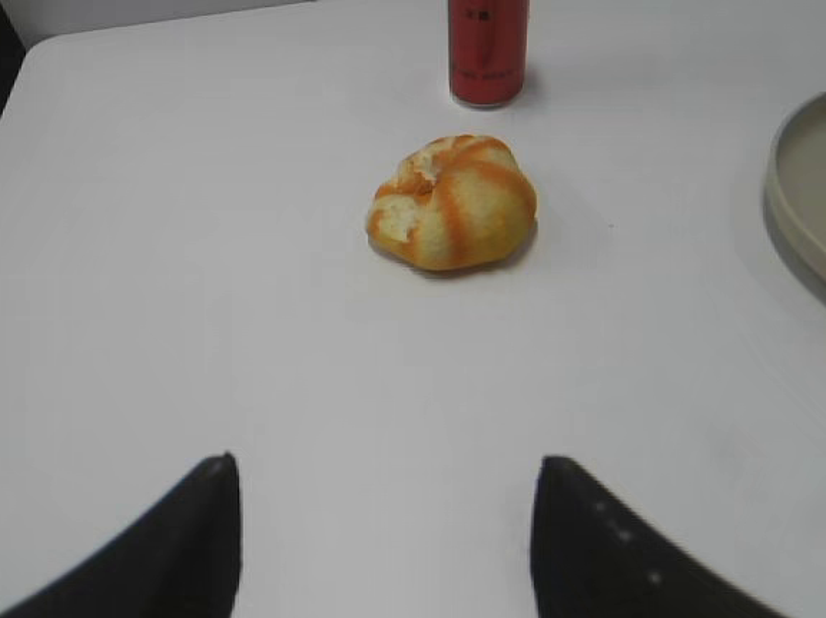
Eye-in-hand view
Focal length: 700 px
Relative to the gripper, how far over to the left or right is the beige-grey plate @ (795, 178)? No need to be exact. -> right 24 cm
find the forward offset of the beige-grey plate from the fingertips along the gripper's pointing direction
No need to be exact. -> 32 cm
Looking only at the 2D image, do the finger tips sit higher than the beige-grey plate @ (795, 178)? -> no
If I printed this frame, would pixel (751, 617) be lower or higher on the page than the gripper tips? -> lower
